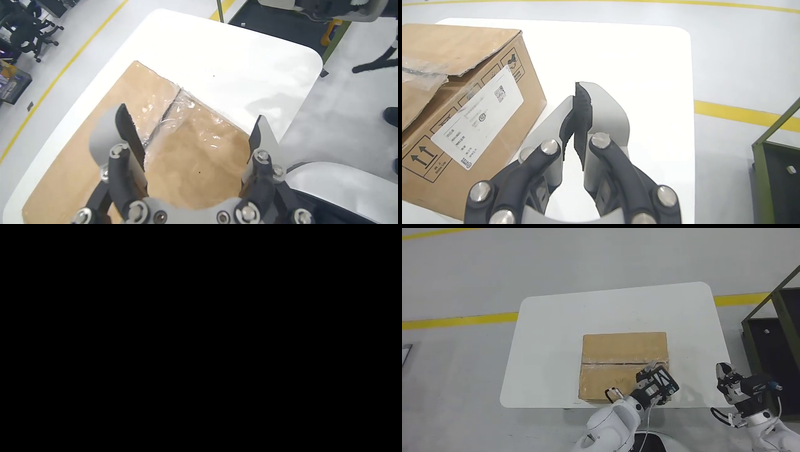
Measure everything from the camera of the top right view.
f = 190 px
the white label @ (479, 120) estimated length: 12.7 centimeters
